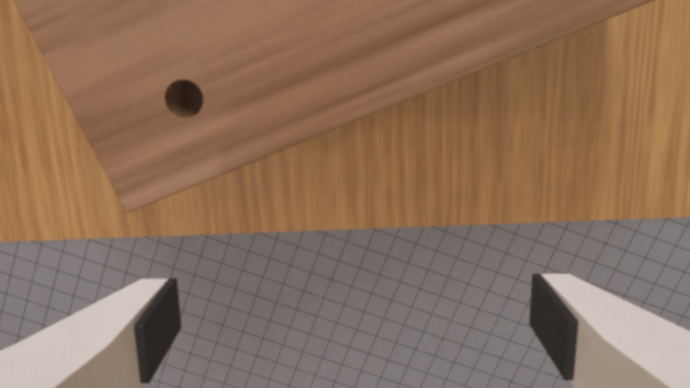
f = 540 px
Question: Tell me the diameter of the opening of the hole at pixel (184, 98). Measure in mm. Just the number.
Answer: 11

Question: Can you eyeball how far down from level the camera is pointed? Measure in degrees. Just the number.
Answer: 73

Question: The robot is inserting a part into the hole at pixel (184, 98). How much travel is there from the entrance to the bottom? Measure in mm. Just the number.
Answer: 18

